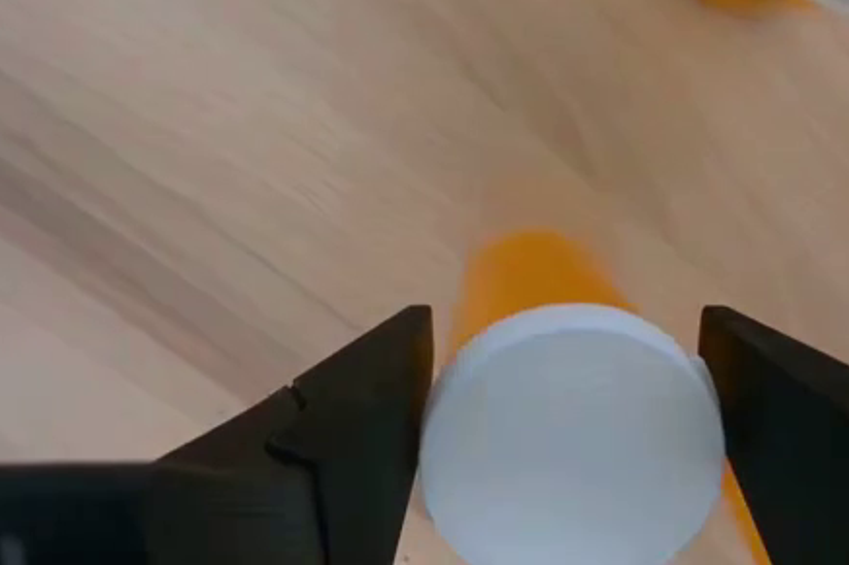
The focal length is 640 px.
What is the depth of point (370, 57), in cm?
16.0
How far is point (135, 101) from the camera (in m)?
0.162
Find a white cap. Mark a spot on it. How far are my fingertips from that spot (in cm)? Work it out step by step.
Where the fingertips would meet: pixel (574, 329), depth ≈ 10.9 cm
White cap: pixel (572, 451), depth ≈ 8.8 cm
Forward = object depth − fingertip depth = 8.8 − 10.9 = -2.1 cm
Right of the fingertips ≈ -0.2 cm
Down from the fingertips ≈ 1.4 cm
Straight-line distance = √(forward² + right² + down²) = √((-2.1)² + (-0.2)² + 1.4²) = 2.5 cm
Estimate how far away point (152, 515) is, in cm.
3.6
